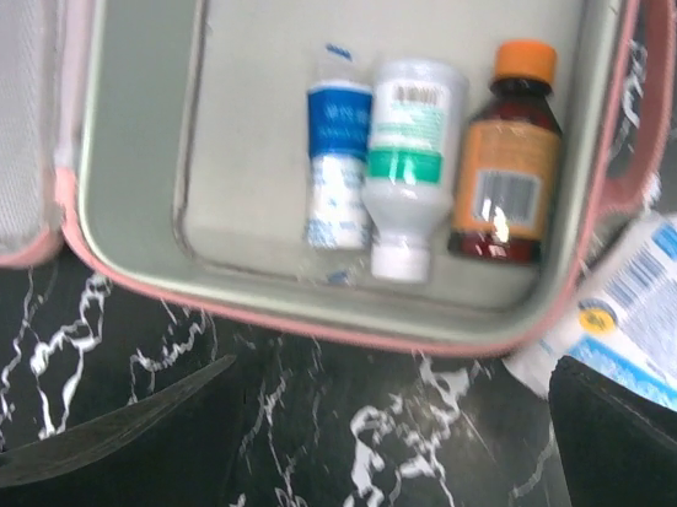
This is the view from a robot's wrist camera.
Which half of the photo would you search to find the brown bottle located at 511,144, right or left?
A) left
B) right

B)

If the orange cap located at 526,58 tows the white bottle located at 422,86 behind it, which way is the pair heading in the image, left or right?
A) right
B) left

A)

From the camera's view, which of left or right makes the statement 'the orange cap located at 526,58 lies to the ___ of the white bottle located at 422,86' true?
A) right
B) left

A)

Would the brown bottle located at 511,144 be in the half of this photo touching the neighbouring image if the neighbour went on the right?
A) no
B) yes

B)

If you index the photo as a matrix with rows counted from the top, does the orange cap located at 526,58 sit in an earlier row than the brown bottle located at 511,144?
A) no
B) yes

B)

